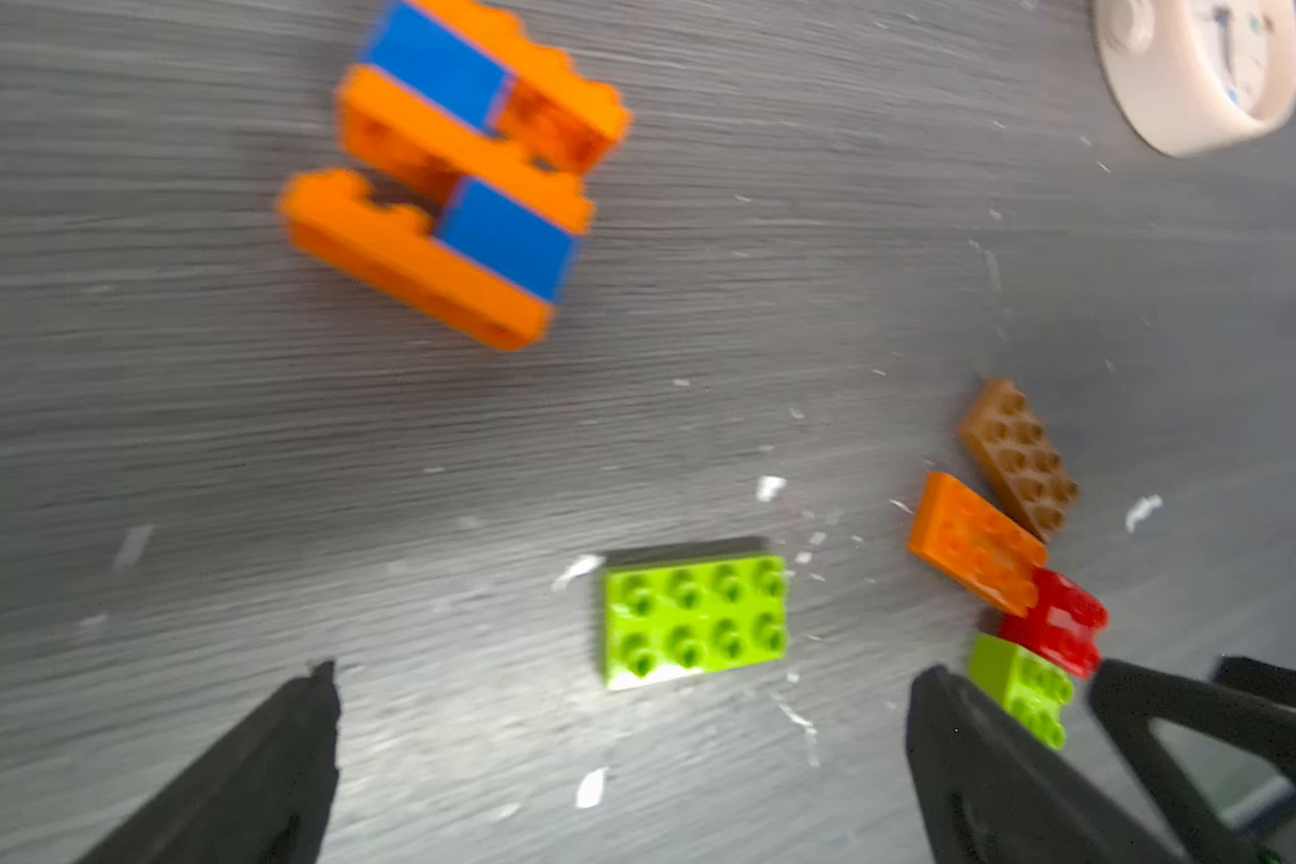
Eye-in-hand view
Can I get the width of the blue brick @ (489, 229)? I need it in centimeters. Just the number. 1.8
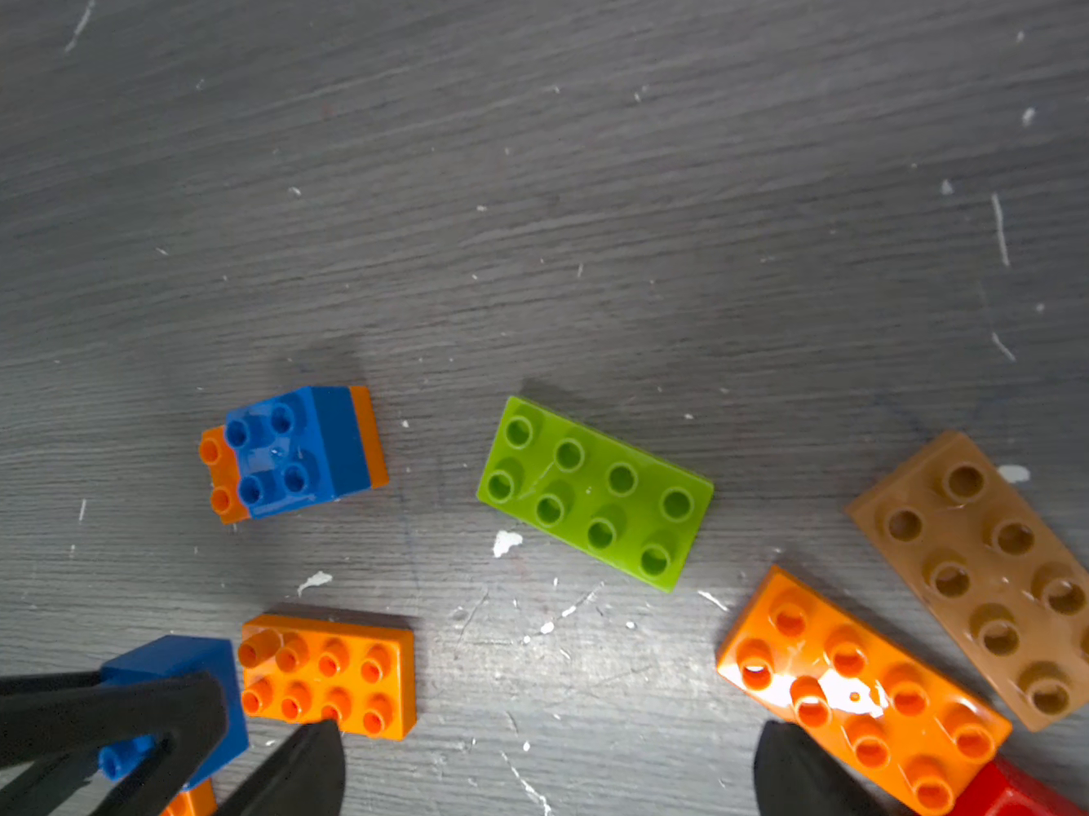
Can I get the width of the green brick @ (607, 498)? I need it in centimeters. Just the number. 3.1
